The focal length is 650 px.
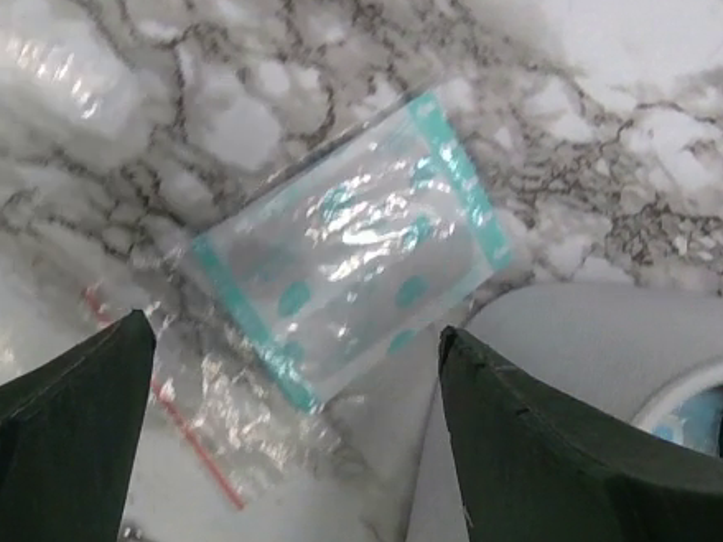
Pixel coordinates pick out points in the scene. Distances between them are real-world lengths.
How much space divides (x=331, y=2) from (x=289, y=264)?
0.079 m

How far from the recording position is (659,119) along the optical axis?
0.237 meters

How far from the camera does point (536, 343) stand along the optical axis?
0.193 m

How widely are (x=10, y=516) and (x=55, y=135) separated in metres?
0.117

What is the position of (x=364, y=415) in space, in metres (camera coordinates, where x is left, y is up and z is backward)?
(-0.001, -0.049, -0.220)

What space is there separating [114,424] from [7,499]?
4.3 cm

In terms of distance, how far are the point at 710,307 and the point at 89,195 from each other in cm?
19.2

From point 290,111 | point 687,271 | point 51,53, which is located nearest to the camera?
point 51,53

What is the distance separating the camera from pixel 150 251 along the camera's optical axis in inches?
7.25

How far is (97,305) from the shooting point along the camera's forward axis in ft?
0.597

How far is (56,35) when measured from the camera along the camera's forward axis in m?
0.164

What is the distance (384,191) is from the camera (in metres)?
0.202

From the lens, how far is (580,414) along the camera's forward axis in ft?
0.309

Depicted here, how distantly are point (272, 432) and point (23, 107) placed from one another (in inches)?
4.81

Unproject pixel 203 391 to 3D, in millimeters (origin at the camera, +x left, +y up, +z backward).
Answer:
(49, -37, -198)

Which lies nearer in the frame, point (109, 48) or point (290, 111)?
point (109, 48)

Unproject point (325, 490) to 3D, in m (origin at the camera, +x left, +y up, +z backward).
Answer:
(0.013, -0.075, -0.220)

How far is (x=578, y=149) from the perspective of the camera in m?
0.228

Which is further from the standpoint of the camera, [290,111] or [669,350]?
[290,111]

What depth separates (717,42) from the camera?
0.239m

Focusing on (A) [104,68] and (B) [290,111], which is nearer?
(A) [104,68]

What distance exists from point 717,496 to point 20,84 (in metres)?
0.176

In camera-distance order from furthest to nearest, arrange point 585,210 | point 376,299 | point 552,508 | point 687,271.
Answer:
point 687,271, point 585,210, point 376,299, point 552,508
